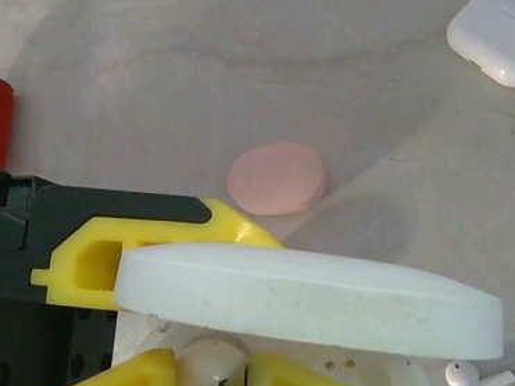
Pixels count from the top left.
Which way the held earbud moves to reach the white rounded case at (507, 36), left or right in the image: right.
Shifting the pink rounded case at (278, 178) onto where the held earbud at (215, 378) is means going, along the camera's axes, 4.2 cm left, 3.1 cm down and 24.3 cm back.
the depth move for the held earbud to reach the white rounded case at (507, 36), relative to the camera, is farther
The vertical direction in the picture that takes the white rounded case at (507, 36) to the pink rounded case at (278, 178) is down.
